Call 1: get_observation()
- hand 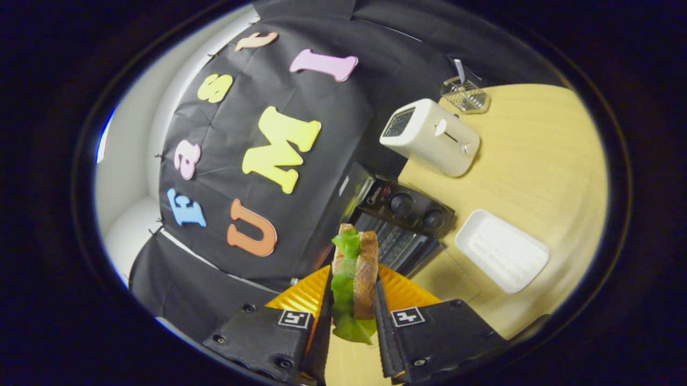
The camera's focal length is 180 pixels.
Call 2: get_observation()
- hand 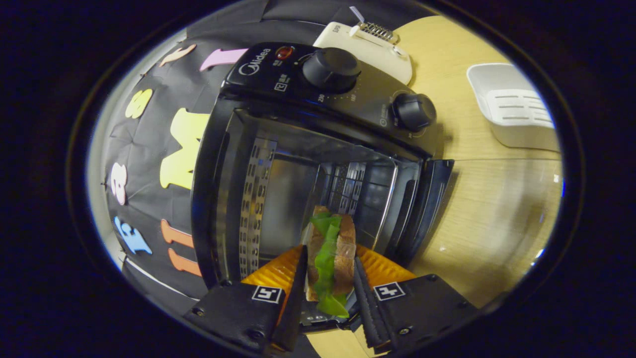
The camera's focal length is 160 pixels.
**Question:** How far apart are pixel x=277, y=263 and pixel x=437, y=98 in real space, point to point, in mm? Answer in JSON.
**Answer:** {"result_mm": 259}

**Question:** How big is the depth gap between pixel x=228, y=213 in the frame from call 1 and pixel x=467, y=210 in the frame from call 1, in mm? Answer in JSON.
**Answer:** {"result_mm": 460}

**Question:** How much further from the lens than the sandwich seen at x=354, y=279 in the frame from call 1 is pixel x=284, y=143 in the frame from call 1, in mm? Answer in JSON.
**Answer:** {"result_mm": 531}

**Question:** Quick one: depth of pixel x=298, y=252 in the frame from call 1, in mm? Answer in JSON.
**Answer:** {"result_mm": 774}

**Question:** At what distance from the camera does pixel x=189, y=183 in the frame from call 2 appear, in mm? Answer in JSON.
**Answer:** {"result_mm": 432}

